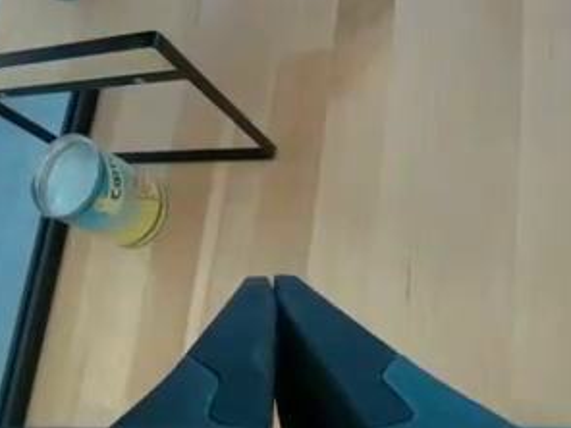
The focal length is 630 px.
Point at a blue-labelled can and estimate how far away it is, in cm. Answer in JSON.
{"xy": [93, 193], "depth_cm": 46.7}
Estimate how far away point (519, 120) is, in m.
0.427
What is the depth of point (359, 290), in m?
0.442
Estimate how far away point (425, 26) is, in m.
0.483
